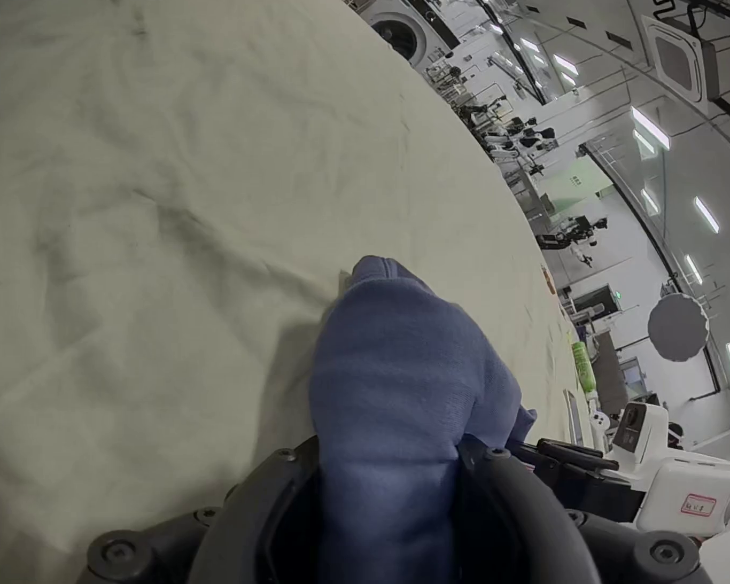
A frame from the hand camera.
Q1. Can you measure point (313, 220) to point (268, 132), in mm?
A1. 58mm

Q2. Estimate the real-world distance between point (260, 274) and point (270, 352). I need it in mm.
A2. 30mm

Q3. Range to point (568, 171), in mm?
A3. 4766mm

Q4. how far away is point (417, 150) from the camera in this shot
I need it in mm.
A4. 335mm

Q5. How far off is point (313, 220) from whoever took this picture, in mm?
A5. 147mm

